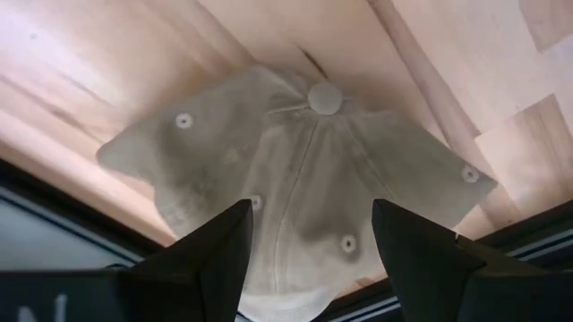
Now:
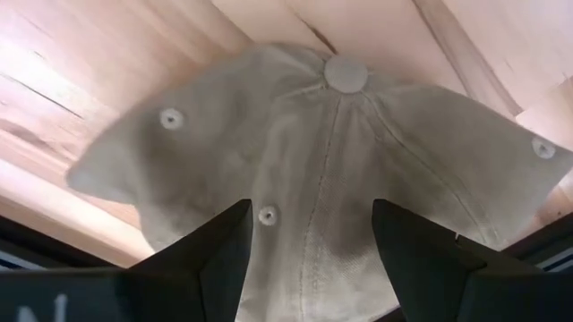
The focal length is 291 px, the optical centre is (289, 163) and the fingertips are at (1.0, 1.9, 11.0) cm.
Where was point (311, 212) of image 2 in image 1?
[286, 205]
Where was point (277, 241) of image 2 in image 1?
[260, 223]
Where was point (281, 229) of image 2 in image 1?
[263, 214]
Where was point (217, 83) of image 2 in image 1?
[221, 95]
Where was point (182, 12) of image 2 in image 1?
[197, 31]
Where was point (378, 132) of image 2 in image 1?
[346, 148]
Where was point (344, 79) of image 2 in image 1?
[322, 103]
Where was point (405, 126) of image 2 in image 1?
[368, 145]
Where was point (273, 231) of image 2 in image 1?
[258, 214]
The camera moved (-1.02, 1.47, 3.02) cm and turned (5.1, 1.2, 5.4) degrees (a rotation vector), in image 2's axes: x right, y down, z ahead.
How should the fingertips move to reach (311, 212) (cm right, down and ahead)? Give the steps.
Same point in image 1: (286, 205)
Lens distortion: small
With the camera's turn undone = (286, 205) rotated by (-5.1, -1.2, -5.4) degrees = (285, 232)
Parallax in x = 285 − 311 = -26 px
Pixels from centre = 285 − 289 = -4 px
Depth = (focal length × move right − pixels from centre × move ahead) ÷ parallax = (291 × (-1.02) − (-4) × 3.02) ÷ (-26) = (-296.82 − (-12.08)) ÷ (-26) = -284.74 ÷ (-26) = 11.0 cm
Right of the camera = (x − centre x) × depth ÷ focal length = (311 − 289) × 11.0 ÷ 291 = 0.8 cm
Down from the camera = (y − centre y) × depth ÷ focal length = (212 − 163) × 11.0 ÷ 291 = 1.9 cm
From the fingertips = (right, down, depth) − fingertips = (0.8, 1.9, 11.0) − (1.0, 1.9, 11.0) = (-0.2, 0.0, 0.0) cm
Between the fingers? yes
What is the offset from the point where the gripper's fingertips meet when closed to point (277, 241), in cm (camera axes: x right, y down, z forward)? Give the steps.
Same point in image 1: (260, 223)
Lens distortion: small
With the camera's turn undone = (260, 223) rotated by (-5.1, -1.2, -5.4) degrees = (260, 254)
Parallax in x = 260 − 277 = -17 px
Pixels from centre = 260 − 289 = -29 px
Depth = (focal length × move right − pixels from centre × move ahead) ÷ parallax = (291 × (-1.02) − (-29) × 3.02) ÷ (-17) = (-296.82 − (-87.58)) ÷ (-17) = -209.24 ÷ (-17) = 12.3 cm
Right of the camera = (x − centre x) × depth ÷ focal length = (277 − 289) × 12.3 ÷ 291 = -0.5 cm
Down from the camera = (y − centre y) × depth ÷ focal length = (241 − 163) × 12.3 ÷ 291 = 3.3 cm
From the fingertips = (right, down, depth) − fingertips = (-0.5, 3.3, 12.3) − (1.0, 1.9, 11.0) = (-1.5, 1.4, 1.3) cm
Between the fingers? maybe
